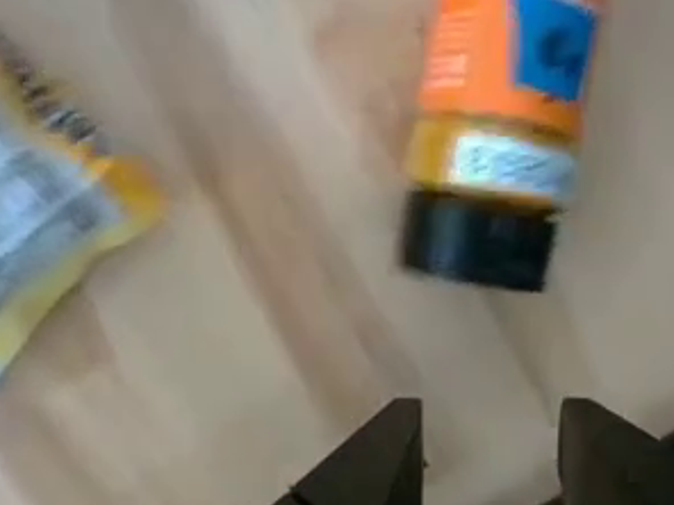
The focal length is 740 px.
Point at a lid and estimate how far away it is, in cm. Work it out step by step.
Pixel: (477, 242)
Opposite edges: (404, 229), (548, 252)
Span in the image = √((548 − 404)² + (252 − 229)²) = 146 px
Physical span ≈ 3.9 cm
Distance = focal length × physical span ÷ span in the image = 740 × 3.9 ÷ 146 = 19.8 cm
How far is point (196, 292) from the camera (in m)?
0.218
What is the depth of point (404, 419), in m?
0.098
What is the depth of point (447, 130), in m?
0.190
